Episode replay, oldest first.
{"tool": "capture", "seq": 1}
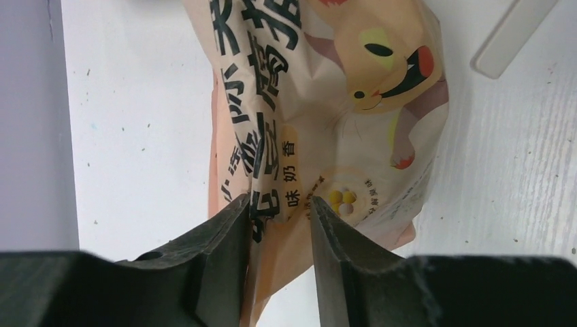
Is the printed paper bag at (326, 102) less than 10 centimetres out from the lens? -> no
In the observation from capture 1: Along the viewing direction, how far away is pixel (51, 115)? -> 52.5 centimetres
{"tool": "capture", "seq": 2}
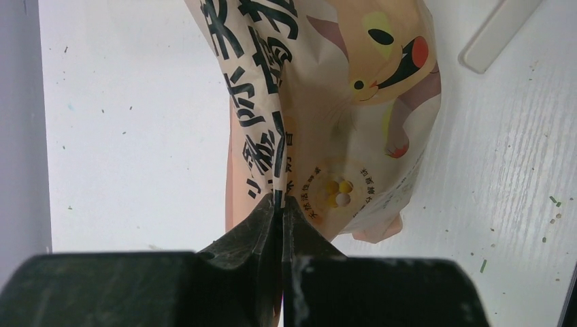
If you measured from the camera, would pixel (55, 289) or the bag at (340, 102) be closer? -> pixel (55, 289)
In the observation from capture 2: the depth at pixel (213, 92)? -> 32.8 centimetres
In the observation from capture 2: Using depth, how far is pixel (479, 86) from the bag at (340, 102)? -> 14.2 centimetres
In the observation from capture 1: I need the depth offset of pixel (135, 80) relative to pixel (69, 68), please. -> -8.3 centimetres
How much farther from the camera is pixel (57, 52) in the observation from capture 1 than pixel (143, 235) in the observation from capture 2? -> 9.0 centimetres
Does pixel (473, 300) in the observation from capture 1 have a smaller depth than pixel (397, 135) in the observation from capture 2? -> yes
